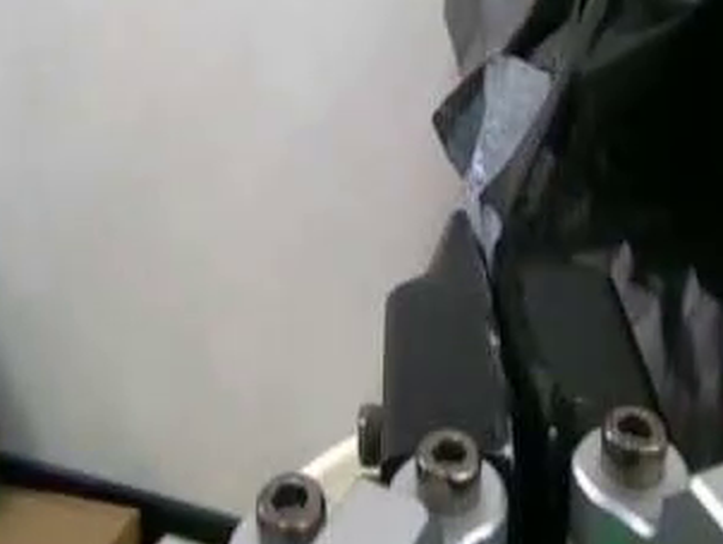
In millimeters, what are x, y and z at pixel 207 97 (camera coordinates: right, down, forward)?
(-132, -112, 665)

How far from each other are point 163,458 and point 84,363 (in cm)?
11.1

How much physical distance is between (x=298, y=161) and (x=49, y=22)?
0.267m

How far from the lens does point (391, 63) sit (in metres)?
0.586

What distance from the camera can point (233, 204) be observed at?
68.0 centimetres

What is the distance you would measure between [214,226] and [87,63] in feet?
0.534

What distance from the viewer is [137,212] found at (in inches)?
28.69

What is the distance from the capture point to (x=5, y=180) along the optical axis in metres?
0.792

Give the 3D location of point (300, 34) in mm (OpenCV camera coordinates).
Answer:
(-49, -141, 612)

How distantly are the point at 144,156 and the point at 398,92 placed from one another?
10.03 inches

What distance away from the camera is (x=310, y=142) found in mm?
633

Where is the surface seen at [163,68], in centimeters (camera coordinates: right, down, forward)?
(-17.1, -13.3, 67.6)

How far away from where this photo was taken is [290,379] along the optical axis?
0.702 meters

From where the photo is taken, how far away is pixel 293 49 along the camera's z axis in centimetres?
61.8

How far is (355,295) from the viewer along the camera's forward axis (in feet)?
2.134

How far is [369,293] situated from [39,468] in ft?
1.491

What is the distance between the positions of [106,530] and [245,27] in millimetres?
384

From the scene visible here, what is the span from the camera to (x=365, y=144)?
24.09 inches
